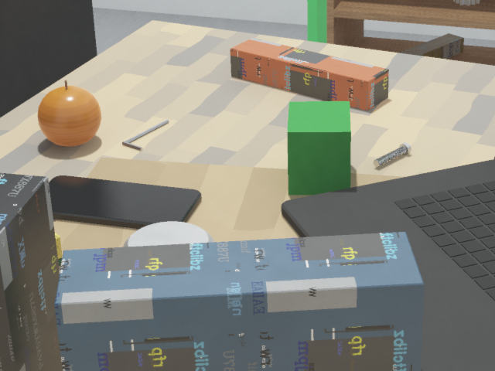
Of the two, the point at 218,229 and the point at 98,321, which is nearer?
the point at 98,321

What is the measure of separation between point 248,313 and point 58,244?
0.371 metres

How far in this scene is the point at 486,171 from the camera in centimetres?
117.8

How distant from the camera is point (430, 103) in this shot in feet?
4.479

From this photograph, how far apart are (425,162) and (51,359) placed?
508 millimetres

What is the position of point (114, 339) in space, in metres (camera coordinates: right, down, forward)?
(-0.082, 0.095, 0.731)

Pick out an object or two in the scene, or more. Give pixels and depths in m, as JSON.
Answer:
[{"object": "phone", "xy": [120, 202], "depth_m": 1.154}, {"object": "bolt", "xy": [393, 154], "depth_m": 1.229}]

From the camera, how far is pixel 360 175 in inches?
47.52

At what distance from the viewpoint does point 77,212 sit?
3.734 feet

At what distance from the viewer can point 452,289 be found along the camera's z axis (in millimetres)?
989

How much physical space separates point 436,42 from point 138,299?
7.248 feet

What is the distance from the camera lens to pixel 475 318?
3.113ft

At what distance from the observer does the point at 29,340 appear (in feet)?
2.716

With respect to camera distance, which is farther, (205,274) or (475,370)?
(475,370)

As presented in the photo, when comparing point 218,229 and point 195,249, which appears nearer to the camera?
point 195,249

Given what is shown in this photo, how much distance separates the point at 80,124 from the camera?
4.127 feet

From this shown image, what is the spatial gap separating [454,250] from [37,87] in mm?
758

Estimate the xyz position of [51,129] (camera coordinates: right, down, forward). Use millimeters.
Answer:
(-208, -59, 1260)
